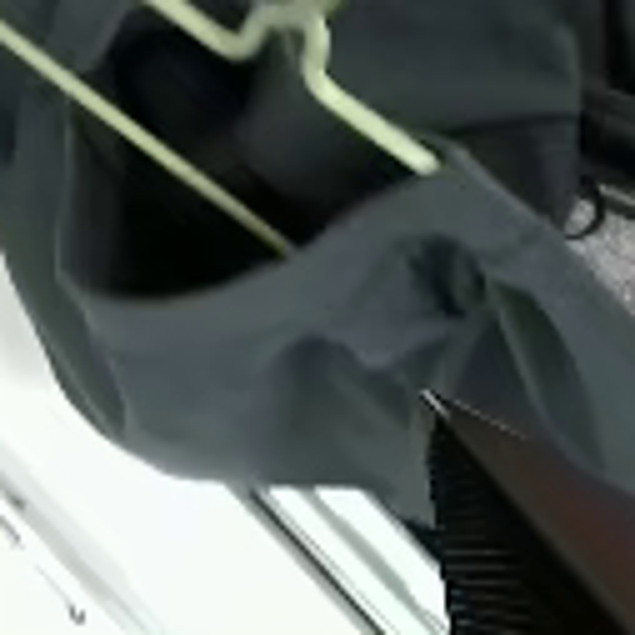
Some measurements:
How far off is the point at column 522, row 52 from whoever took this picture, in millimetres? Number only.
471
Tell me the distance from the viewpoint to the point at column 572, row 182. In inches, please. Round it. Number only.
19
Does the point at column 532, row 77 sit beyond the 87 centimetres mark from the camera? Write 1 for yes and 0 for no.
0
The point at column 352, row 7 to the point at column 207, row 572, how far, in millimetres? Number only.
256
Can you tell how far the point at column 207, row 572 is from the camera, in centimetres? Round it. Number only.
52
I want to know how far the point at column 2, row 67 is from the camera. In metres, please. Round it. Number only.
0.50
